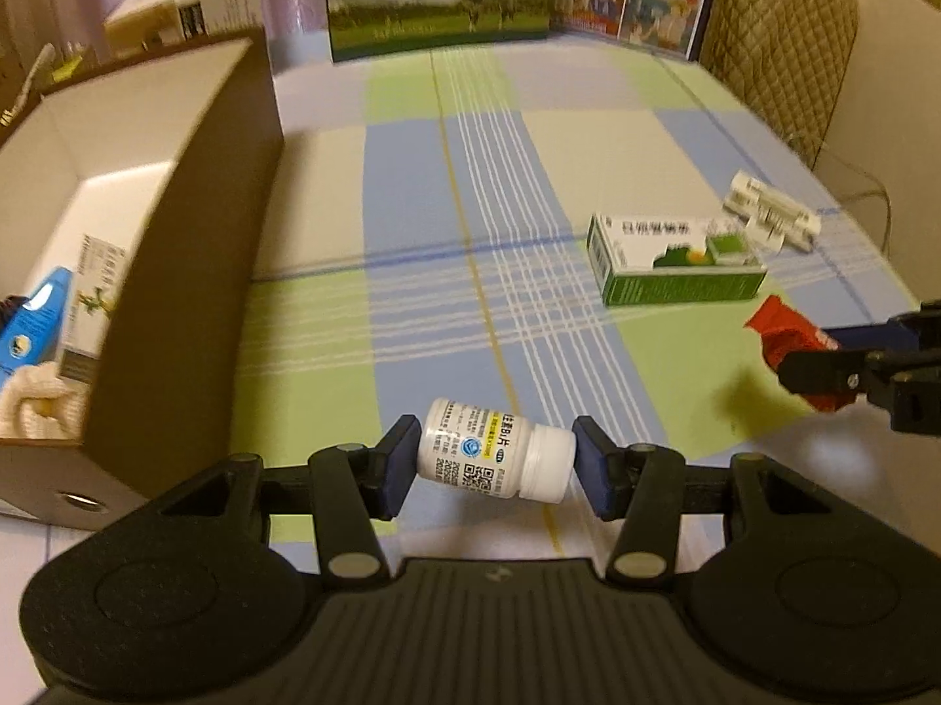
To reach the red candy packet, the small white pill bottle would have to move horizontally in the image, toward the right.
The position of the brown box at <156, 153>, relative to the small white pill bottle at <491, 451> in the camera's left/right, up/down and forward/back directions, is 30.4 cm left, 17.7 cm up and 21.3 cm forward.
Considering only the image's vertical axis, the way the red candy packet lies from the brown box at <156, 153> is down.
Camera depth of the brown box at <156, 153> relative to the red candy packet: farther.
